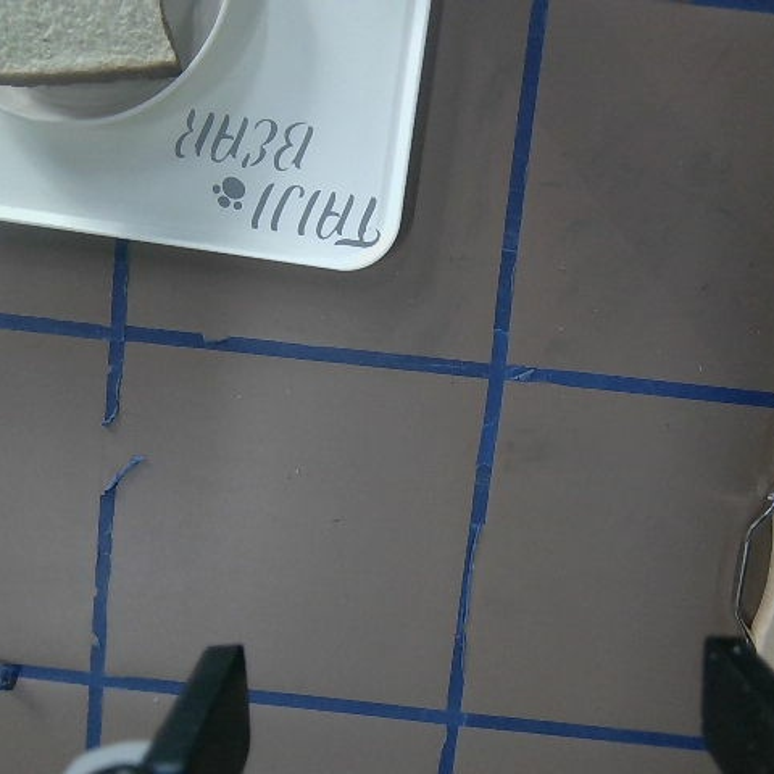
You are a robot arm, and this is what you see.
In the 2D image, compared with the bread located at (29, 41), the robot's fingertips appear lower.
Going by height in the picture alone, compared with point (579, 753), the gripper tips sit higher.
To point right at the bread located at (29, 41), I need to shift 231 millimetres left and 224 millimetres up.
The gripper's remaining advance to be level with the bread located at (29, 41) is 289 millimetres.
